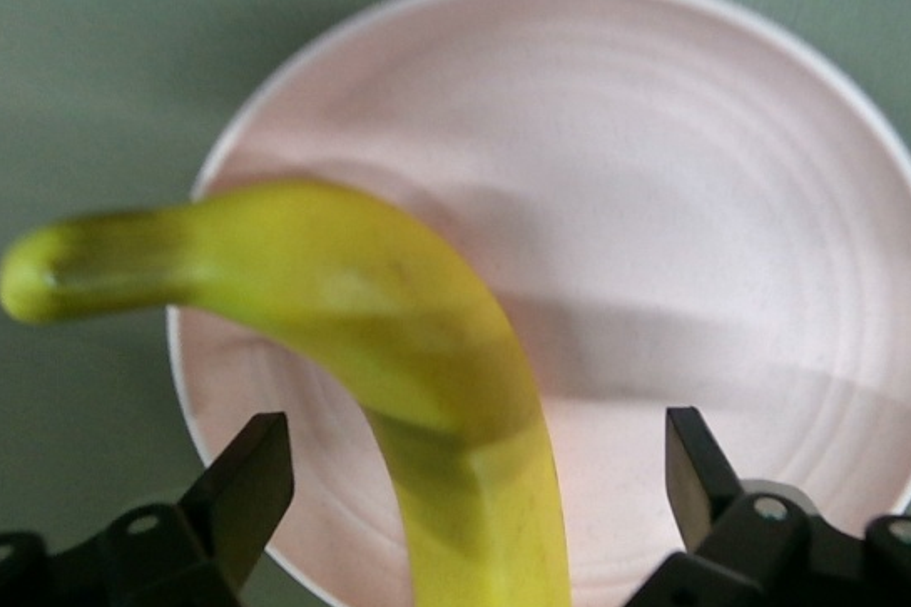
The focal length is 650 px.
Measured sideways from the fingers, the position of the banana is four centimetres to the left.
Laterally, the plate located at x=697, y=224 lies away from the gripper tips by six centimetres to the right.
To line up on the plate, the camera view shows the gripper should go up.
